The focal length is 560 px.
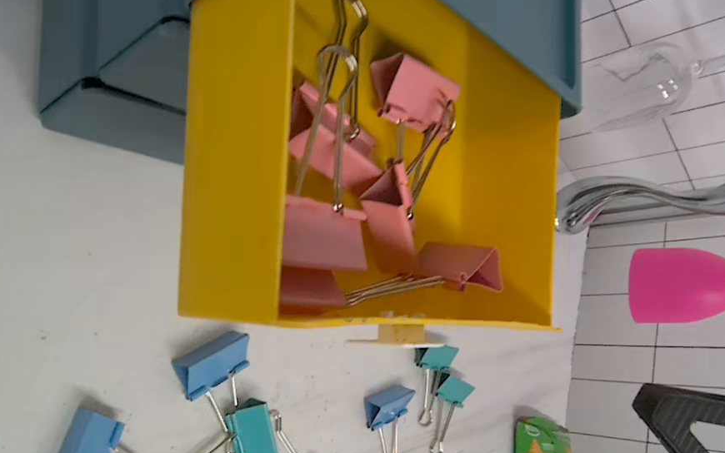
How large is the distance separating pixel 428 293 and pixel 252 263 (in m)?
0.126

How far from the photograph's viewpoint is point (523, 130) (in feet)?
1.047

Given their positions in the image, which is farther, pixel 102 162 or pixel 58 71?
pixel 102 162

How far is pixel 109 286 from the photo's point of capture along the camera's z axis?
326mm

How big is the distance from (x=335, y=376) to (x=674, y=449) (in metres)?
0.269

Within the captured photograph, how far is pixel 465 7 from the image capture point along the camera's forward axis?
21.5 cm

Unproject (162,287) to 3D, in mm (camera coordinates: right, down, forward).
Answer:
(-128, 38, 353)

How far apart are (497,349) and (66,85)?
552mm

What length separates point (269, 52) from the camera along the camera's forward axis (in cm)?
17.5

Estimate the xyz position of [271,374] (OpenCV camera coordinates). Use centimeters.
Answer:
(-6.9, 10.7, 41.2)

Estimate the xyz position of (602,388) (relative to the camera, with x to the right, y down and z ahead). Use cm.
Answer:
(37.2, 24.0, 86.7)

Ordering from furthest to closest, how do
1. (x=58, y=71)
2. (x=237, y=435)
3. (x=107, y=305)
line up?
(x=237, y=435) > (x=107, y=305) > (x=58, y=71)

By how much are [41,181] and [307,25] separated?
0.172 meters

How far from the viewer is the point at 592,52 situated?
718 mm

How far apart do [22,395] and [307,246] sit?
190mm

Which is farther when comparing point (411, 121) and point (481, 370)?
point (481, 370)

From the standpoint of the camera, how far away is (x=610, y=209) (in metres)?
0.981

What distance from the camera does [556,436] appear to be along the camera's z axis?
0.722 meters

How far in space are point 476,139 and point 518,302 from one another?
0.093 metres

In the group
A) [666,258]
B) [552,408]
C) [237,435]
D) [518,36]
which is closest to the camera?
[518,36]

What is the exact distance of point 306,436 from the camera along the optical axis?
1.422 feet

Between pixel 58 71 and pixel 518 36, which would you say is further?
pixel 58 71

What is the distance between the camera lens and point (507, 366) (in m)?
0.701
